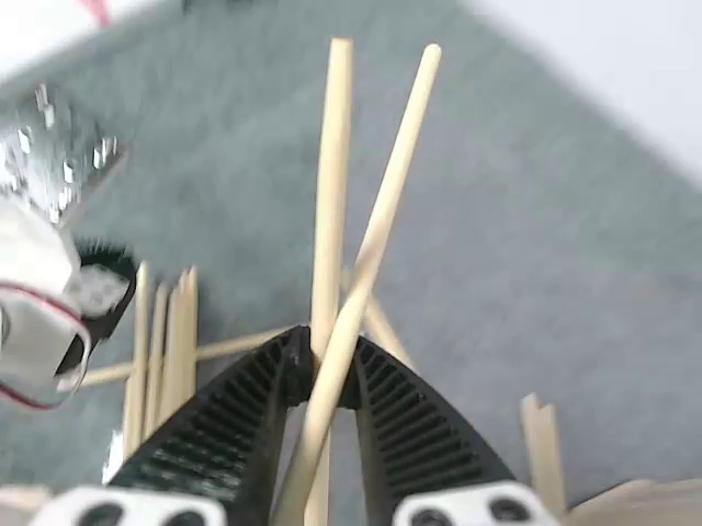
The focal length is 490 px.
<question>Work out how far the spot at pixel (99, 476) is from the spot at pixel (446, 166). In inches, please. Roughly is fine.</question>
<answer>Around 13 inches.</answer>
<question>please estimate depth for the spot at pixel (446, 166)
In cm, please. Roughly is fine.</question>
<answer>Around 41 centimeters.</answer>
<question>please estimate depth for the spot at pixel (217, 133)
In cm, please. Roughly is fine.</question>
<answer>Around 40 centimeters.</answer>
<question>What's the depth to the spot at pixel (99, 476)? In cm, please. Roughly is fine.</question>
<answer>Around 28 centimeters.</answer>
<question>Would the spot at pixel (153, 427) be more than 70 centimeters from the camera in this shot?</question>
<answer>No.</answer>
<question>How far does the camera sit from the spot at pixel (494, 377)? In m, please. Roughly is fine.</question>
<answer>Around 0.33 meters.</answer>
